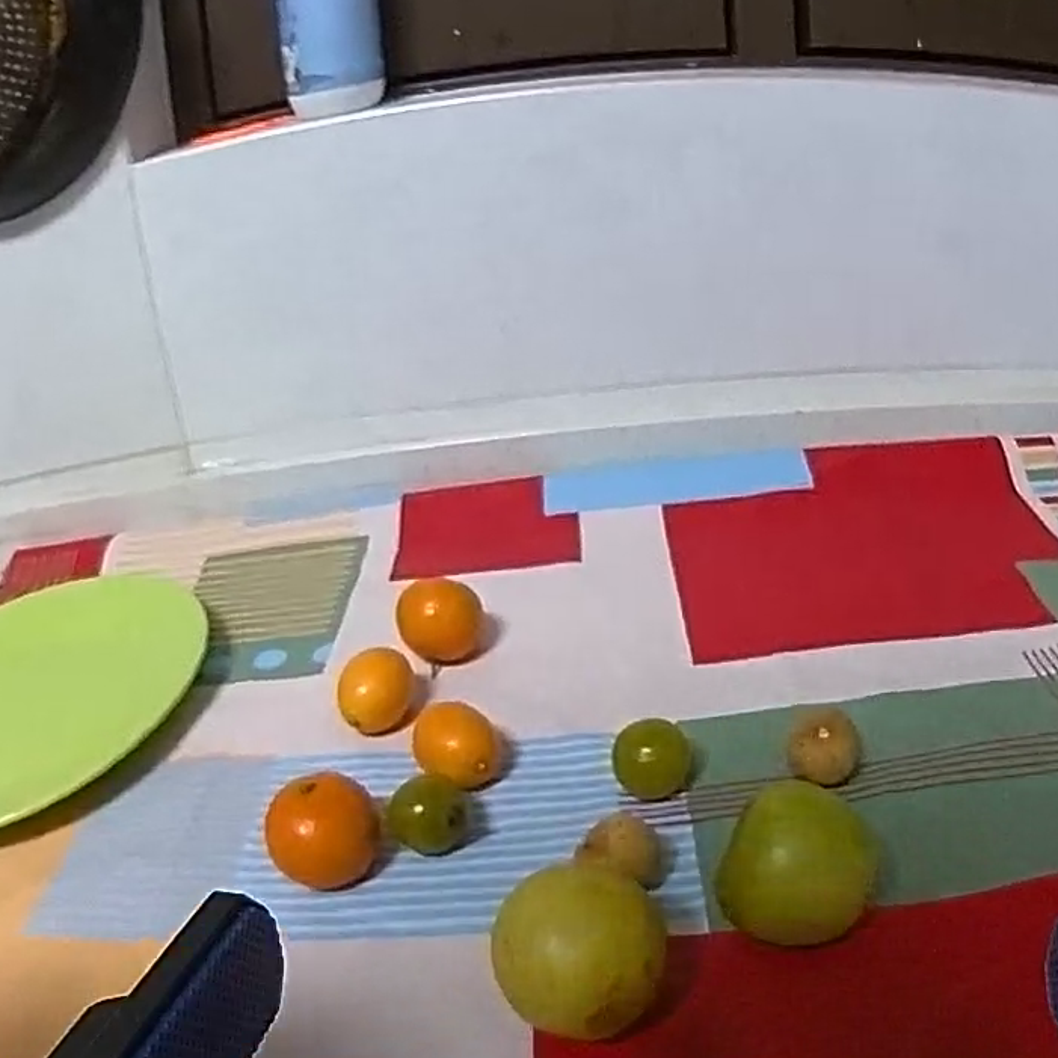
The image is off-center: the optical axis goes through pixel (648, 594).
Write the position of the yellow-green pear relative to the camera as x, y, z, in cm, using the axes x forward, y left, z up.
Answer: (22.8, 2.2, -8.4)
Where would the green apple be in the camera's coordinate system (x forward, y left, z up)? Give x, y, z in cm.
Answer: (25.1, -3.7, -6.7)
